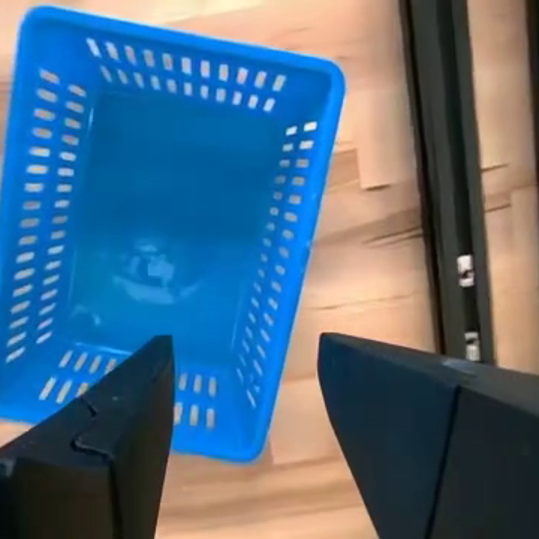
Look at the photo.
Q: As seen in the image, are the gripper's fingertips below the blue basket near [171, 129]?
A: yes
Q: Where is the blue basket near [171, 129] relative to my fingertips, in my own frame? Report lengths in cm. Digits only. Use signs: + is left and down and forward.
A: [+2.7, -3.8, +14.9]
